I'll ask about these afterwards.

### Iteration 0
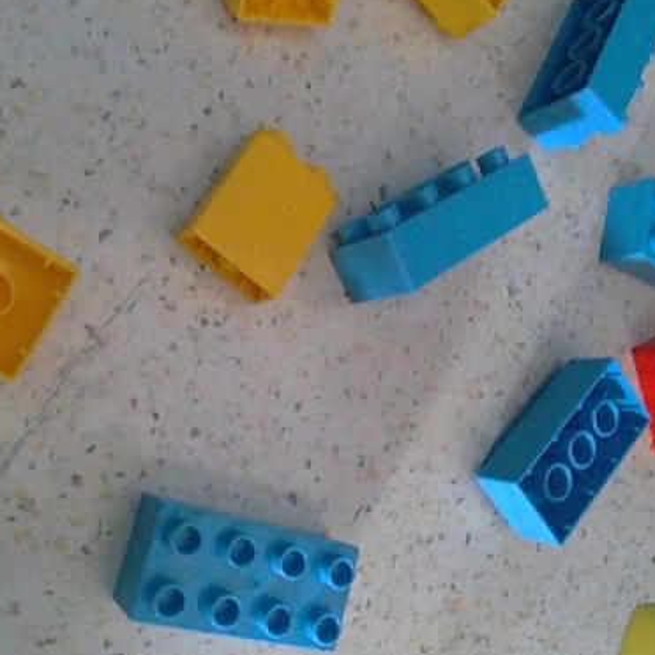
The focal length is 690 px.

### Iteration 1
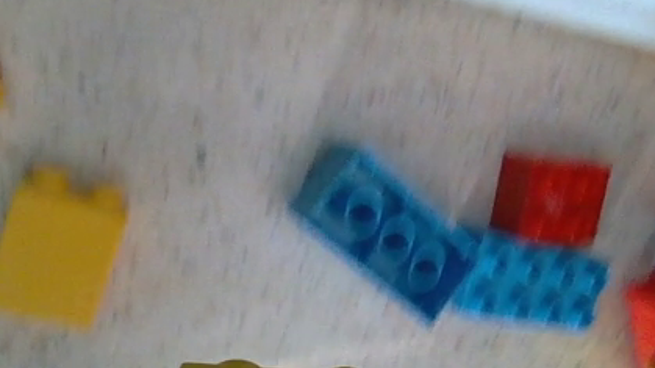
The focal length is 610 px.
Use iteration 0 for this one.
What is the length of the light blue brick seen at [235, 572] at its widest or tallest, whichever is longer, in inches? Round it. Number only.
3

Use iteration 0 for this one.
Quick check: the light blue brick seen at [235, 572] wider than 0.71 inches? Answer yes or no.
yes

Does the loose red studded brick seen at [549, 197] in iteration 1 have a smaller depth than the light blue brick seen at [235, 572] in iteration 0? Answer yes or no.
no

